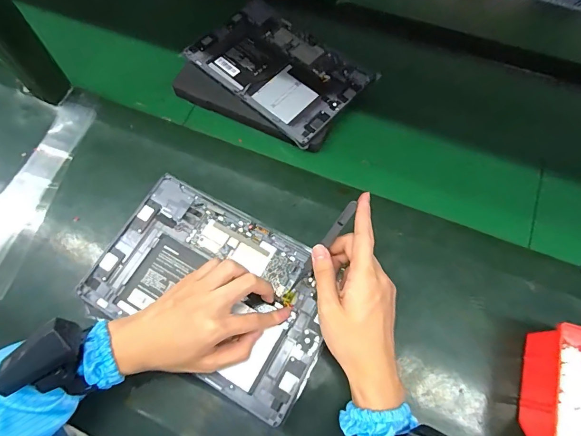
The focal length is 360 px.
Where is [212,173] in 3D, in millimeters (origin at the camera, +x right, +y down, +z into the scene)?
(-107, -61, 492)

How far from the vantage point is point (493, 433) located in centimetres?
39.1

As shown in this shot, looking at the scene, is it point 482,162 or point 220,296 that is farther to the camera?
point 482,162

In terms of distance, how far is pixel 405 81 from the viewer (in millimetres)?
689

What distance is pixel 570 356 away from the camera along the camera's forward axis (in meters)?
0.411

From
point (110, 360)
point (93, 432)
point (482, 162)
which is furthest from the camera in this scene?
point (482, 162)

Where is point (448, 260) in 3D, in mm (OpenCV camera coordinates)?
(194, 52, 451)

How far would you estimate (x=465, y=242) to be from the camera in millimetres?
455

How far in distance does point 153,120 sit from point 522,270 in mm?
539

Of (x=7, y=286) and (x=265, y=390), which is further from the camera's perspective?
(x=7, y=286)

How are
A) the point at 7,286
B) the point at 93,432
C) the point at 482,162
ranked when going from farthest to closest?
the point at 482,162 → the point at 7,286 → the point at 93,432

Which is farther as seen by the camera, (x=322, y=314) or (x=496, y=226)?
(x=496, y=226)

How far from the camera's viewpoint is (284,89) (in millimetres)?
536

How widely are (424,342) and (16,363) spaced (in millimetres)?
403

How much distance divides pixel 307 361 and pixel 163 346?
0.460ft

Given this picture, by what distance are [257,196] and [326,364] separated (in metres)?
0.226

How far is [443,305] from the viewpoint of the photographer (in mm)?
439

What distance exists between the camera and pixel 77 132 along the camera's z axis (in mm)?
530

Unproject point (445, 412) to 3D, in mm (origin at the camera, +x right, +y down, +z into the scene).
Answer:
(166, 208, 394)

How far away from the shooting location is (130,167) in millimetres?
515

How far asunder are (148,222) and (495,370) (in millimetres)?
429

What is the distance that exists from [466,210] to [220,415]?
40.6 cm

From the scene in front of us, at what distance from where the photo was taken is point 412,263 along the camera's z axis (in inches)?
17.85
